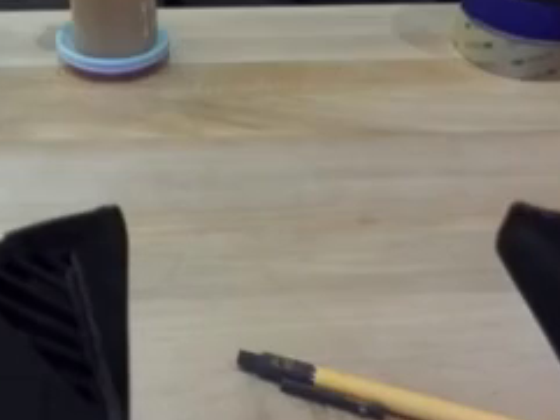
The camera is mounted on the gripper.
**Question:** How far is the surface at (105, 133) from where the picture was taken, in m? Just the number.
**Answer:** 0.513

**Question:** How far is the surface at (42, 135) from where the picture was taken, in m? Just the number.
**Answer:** 0.505

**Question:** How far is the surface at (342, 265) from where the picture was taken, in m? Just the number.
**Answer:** 0.441

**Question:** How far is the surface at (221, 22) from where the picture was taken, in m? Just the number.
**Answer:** 0.641

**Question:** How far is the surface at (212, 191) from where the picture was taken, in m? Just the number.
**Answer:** 0.478

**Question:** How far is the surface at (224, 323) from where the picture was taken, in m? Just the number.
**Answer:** 0.400

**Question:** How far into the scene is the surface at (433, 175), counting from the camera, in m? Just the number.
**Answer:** 0.510

